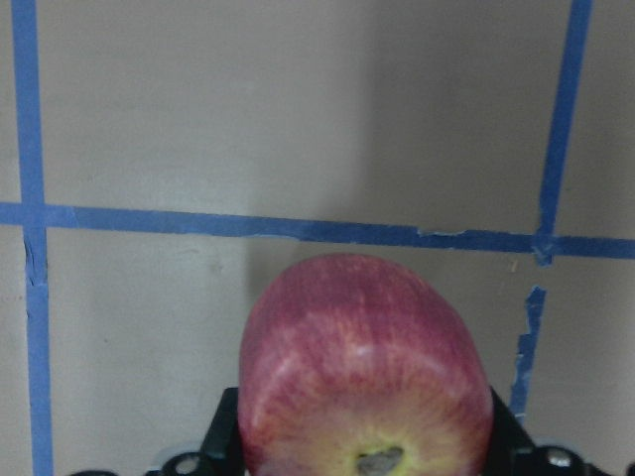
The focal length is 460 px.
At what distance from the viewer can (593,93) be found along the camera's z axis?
8.35 inches

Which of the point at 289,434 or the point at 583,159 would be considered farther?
the point at 583,159

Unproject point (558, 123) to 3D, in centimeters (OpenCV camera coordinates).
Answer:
(11.1, -5.4, 21.4)

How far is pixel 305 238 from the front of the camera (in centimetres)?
21.6

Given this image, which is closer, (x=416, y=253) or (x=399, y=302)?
(x=399, y=302)

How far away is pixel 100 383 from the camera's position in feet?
0.732

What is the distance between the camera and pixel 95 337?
0.219m

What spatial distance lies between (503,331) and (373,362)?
142mm

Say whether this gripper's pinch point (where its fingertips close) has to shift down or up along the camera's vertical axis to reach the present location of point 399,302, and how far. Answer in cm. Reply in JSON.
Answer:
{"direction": "up", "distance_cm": 4.0}

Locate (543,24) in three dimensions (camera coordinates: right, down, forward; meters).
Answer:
(0.099, -0.096, 0.204)

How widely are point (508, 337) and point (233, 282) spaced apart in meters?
0.141

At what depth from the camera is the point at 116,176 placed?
0.205 meters

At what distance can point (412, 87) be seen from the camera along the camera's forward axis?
0.206 meters

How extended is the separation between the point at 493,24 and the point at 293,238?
13.1 cm

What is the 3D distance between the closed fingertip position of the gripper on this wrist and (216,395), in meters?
0.096

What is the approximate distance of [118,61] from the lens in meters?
0.196

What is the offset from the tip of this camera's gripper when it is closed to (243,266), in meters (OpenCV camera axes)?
(-0.049, -0.045, 0.057)

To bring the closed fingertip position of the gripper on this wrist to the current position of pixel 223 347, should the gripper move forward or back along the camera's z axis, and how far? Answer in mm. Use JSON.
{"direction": "forward", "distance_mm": 64}

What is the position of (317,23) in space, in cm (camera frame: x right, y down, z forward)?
(-0.1, -9.3, 19.8)

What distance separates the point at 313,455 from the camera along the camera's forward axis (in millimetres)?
120

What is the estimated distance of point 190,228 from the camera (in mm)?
212

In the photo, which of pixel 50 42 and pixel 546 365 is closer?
pixel 50 42

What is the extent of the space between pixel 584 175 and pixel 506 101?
5.3 centimetres

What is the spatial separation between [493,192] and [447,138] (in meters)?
0.034

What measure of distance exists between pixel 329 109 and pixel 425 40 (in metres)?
0.051

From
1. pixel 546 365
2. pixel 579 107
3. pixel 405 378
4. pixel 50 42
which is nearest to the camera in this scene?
pixel 405 378

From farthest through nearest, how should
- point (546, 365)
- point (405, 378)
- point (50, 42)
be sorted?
point (546, 365) > point (50, 42) > point (405, 378)
